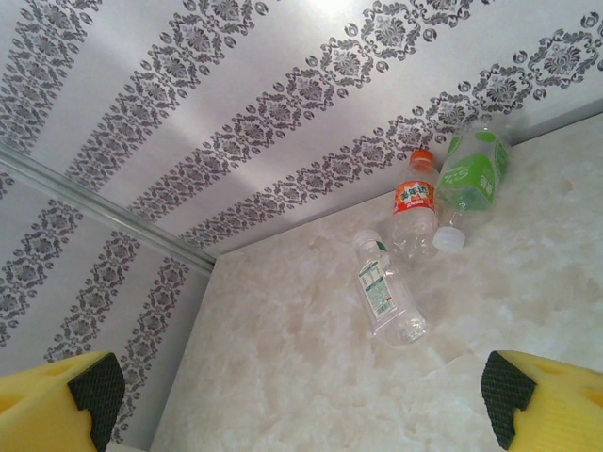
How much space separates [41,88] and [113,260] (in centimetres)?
38.0

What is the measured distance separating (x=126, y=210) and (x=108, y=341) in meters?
0.284

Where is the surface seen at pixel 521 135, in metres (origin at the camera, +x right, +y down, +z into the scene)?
(0.273, -0.118, 0.457)

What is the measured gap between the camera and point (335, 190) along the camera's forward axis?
2.052 ft

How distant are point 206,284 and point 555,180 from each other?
31.04 inches

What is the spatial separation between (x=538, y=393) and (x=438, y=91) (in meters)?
0.426

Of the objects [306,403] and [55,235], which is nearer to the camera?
[306,403]

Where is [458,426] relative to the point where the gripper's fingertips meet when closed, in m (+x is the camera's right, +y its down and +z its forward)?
(0.145, 0.148, 0.249)

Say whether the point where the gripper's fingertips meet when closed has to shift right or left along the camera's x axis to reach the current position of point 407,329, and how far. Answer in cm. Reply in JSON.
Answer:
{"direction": "right", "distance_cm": 11.2}

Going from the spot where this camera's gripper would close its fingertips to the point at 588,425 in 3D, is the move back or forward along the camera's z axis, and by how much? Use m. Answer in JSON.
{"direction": "back", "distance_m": 0.032}

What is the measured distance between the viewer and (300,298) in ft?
1.994

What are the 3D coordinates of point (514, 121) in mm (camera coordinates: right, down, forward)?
(258, -131, 445)

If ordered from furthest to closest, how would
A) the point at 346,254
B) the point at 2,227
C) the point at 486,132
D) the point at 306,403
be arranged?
the point at 2,227 > the point at 346,254 > the point at 306,403 > the point at 486,132

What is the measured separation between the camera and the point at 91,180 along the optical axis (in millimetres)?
752

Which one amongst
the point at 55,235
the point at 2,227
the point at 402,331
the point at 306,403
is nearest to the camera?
the point at 402,331

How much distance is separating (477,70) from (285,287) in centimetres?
43.2

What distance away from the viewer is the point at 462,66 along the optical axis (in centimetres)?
40.2

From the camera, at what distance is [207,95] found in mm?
509

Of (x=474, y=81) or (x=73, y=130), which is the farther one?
(x=73, y=130)

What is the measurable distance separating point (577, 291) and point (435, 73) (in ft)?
0.870

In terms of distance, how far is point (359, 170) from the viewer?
1.884ft

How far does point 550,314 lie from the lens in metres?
0.333

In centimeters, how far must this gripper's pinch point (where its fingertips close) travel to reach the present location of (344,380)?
40.2

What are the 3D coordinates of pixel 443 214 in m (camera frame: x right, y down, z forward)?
(0.162, -0.018, 0.424)

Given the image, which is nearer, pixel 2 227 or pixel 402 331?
pixel 402 331

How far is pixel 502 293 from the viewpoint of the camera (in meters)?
0.374

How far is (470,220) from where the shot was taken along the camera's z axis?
0.445m
